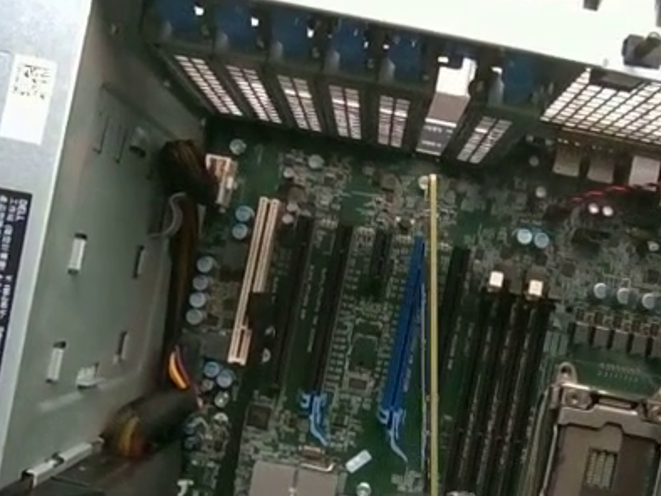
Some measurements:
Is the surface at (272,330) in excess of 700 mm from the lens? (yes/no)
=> No.
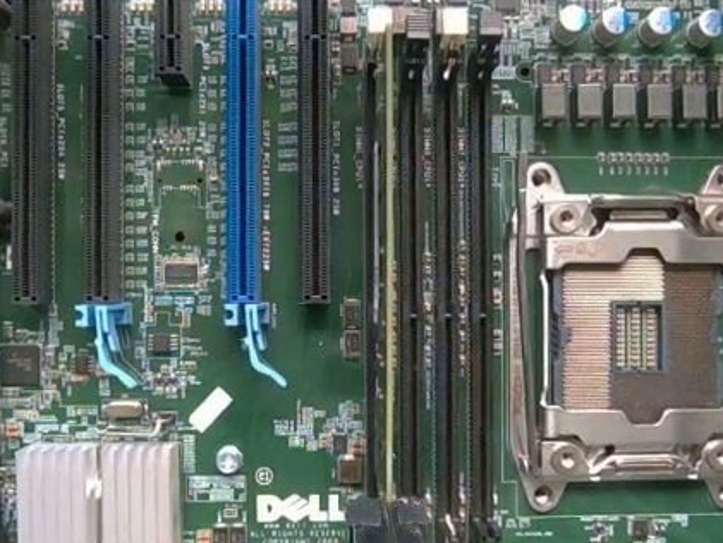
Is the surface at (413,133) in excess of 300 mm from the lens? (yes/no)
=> No.
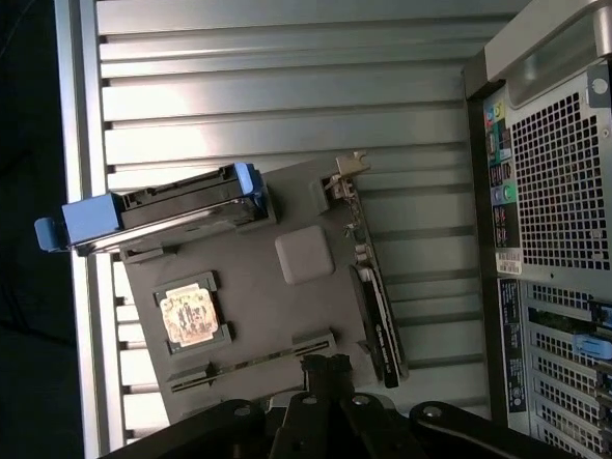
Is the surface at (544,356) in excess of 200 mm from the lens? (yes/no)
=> Yes.
